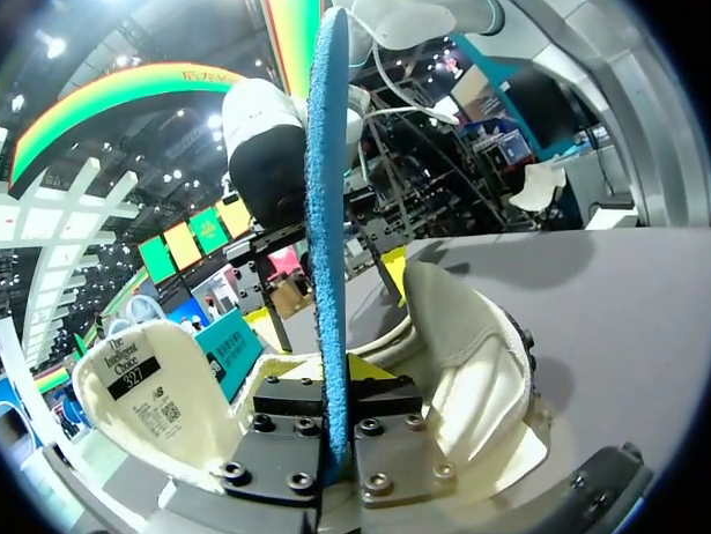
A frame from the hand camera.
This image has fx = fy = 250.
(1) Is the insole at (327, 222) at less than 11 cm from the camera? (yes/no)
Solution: Yes
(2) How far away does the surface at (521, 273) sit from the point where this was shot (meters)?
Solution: 0.254 m
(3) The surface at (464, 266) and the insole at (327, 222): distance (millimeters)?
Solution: 389 mm
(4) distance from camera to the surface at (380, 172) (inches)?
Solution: 85.6 in
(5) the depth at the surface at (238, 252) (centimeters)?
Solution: 18.0 cm
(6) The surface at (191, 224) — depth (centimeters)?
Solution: 607.1 cm
